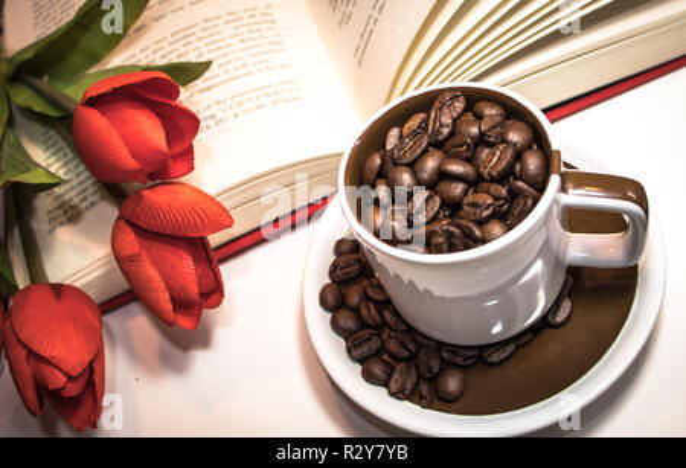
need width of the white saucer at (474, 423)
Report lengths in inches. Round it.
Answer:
4 inches.
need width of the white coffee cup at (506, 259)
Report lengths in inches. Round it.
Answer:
3 inches.
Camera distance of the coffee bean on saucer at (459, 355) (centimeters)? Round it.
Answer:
29 centimeters.
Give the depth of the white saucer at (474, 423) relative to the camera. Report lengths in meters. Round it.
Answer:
0.27 meters.
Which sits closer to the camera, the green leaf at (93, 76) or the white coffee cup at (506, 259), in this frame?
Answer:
The white coffee cup.
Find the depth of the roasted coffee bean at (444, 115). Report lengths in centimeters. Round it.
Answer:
27 centimeters.
